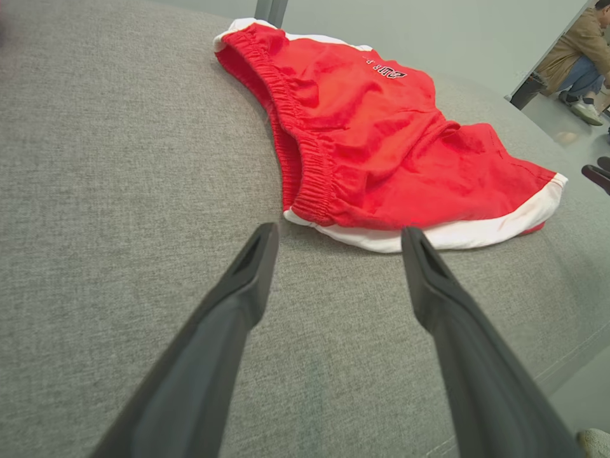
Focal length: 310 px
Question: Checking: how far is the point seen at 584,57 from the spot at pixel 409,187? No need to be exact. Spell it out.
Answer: two hundred ninety-eight centimetres

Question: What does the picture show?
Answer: It shows a red and white garment lying on a grey surface in front of the two dark fingers of a gripper.

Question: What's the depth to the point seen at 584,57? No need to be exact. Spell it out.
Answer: two hundred three centimetres

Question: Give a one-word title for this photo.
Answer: Clothing

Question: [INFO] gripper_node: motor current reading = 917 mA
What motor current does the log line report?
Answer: 917 mA

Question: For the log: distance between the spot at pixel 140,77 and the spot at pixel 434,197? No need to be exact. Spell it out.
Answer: twenty-three centimetres

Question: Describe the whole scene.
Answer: A red piece of clothing with white trim and a gathered elastic waistband lies on a grey, fabric-like surface. Two dark gripper fingers reach in from the bottom of the view. In the top right corner, part of someone in a brown top, blue trousers and light shoes can be seen in the background.

